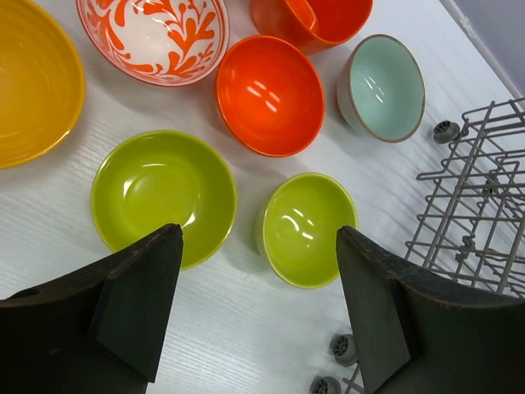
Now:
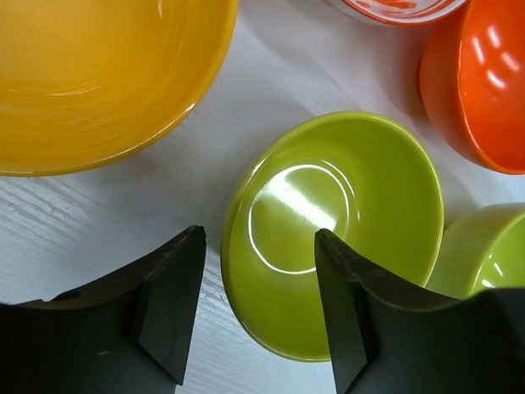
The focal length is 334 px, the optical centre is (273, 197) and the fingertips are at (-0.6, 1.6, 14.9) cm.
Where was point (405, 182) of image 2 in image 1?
[212, 168]
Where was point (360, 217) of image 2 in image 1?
[200, 197]
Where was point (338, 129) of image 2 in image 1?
[159, 142]
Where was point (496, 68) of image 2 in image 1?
[270, 101]
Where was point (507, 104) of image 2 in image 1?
[279, 120]
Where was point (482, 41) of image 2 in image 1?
[254, 87]
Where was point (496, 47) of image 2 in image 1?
[265, 90]
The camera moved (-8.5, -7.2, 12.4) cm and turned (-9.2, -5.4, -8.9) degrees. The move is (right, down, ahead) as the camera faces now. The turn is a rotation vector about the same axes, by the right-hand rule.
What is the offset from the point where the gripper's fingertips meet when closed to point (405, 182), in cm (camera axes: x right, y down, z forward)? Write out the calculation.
Same point in image 1: (212, 168)
Lens distortion: small
Without the rotation = (212, 168) rotated by (9.2, 5.4, 8.9) degrees = (252, 107)
Shift in x = 252 - 405 = -153 px
Pixels from centre = 252 - 273 = -21 px
Depth = (focal length * move right - pixels from centre * move ahead) / shift = (334 * (-8.5) - (-21) * 12.4) / (-153) = (-2839 - (-260.4)) / (-153) = -2578.6 / (-153) = 16.9 cm
Right of the camera = (x - centre x) * depth / focal length = (405 - 273) * 16.9 / 334 = 6.7 cm
Down from the camera = (y - centre y) * depth / focal length = (182 - 197) * 16.9 / 334 = -0.8 cm
Offset = (right, down, depth) - fingertips = (6.7, -0.8, 16.9) - (-0.6, 1.6, 14.9) = (7.3, -2.4, 2.0) cm
Would the fingertips close on that exact spot? no
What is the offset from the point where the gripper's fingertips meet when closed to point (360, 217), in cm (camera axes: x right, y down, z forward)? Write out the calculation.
Same point in image 1: (200, 197)
Lens distortion: small
Without the rotation = (200, 197) rotated by (9.2, 5.4, 8.9) degrees = (237, 135)
Shift in x = 237 - 360 = -123 px
Pixels from centre = 237 - 273 = -36 px
Depth = (focal length * move right - pixels from centre * move ahead) / shift = (334 * (-8.5) - (-36) * 12.4) / (-123) = (-2839 - (-446.4)) / (-123) = -2392.6 / (-123) = 19.5 cm
Right of the camera = (x - centre x) * depth / focal length = (360 - 273) * 19.5 / 334 = 5.1 cm
Down from the camera = (y - centre y) * depth / focal length = (217 - 197) * 19.5 / 334 = 1.2 cm
Offset = (right, down, depth) - fingertips = (5.1, 1.2, 19.5) - (-0.6, 1.6, 14.9) = (5.7, -0.4, 4.6) cm
Would the fingertips close on that exact spot? no
